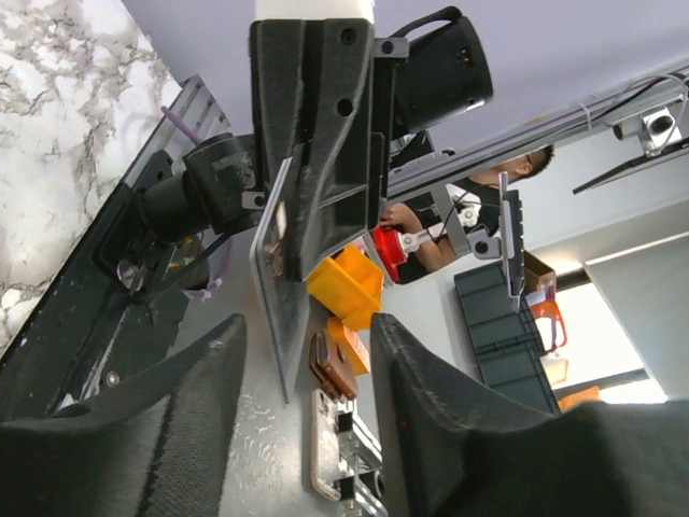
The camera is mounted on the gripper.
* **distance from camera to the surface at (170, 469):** 7 cm
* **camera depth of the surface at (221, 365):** 11 cm
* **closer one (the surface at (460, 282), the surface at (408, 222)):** The surface at (408, 222)
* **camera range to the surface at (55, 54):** 43 cm
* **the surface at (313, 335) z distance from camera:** 77 cm
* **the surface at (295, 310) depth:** 18 cm
